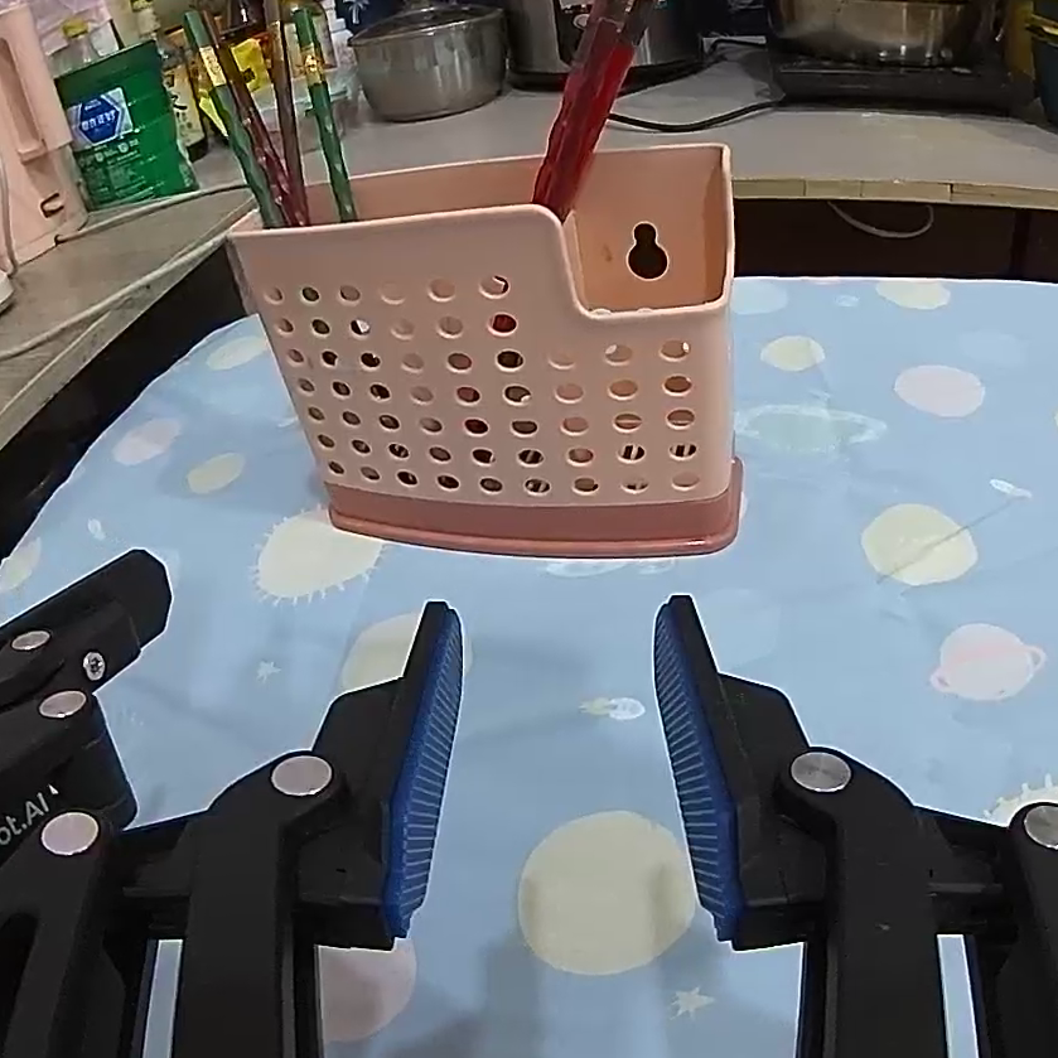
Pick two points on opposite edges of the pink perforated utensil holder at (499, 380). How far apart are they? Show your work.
Actual size ~ 15.8 cm
Edge pixels: (477, 163), (498, 551)
Size in pixels = sqrt((498 - 477)**2 + (551 - 163)**2) = 389 px
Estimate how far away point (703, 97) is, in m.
0.769
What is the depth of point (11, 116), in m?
0.555
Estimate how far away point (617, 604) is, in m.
0.289
